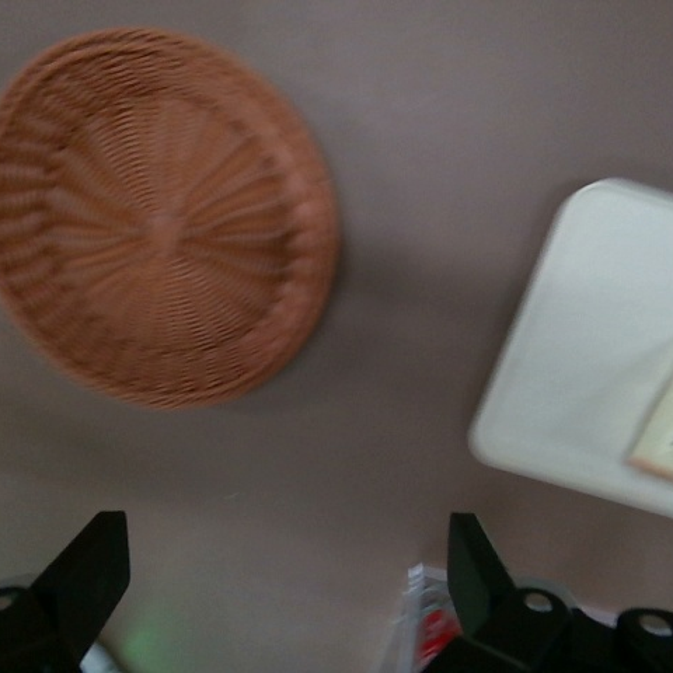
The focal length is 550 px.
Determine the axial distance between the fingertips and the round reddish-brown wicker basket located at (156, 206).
approx. 32 centimetres
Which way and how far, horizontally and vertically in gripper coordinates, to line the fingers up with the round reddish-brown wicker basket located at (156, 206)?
left: 14 centimetres, then up: 12 centimetres
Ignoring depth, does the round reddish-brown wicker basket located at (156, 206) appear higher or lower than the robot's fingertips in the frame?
higher
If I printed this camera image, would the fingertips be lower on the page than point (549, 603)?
no
